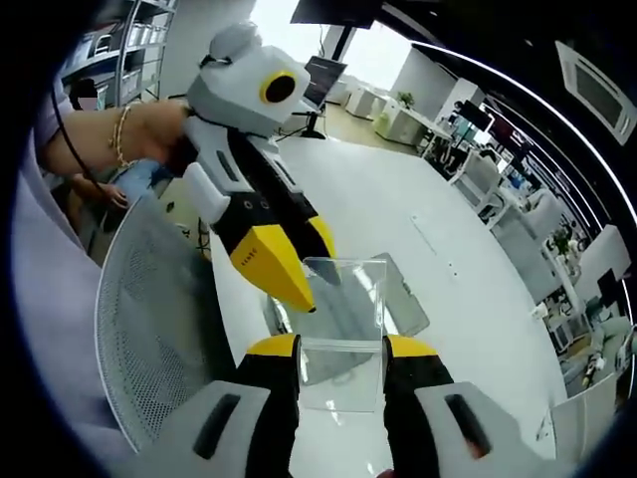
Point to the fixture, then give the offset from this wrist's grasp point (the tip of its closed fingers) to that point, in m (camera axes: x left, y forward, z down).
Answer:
(398,299), offset (-0.103, 0.229, 0.047)

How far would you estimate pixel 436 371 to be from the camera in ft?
0.214

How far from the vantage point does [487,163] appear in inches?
63.74

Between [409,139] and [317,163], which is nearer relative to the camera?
[317,163]

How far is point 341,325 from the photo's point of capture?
0.366ft

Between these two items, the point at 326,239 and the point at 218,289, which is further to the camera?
the point at 218,289

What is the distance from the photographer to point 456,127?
325.6 cm

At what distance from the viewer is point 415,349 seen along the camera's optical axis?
8.6 cm

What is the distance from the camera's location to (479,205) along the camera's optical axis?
179.4 cm

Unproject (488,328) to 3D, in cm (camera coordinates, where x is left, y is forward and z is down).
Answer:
(-46.1, 46.8, 25.8)

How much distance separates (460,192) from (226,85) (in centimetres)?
240.5

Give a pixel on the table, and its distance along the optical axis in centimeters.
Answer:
[478, 299], 53.1 centimeters

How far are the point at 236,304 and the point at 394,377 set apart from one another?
31.1 centimetres

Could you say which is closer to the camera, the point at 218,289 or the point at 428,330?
the point at 218,289

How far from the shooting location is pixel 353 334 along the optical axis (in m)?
0.110

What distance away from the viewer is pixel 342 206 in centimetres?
57.3

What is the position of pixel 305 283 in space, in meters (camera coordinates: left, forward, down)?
(0.016, 0.108, 0.021)

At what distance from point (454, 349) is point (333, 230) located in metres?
0.413

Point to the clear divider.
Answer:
(341, 329)

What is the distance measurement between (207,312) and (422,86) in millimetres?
6363
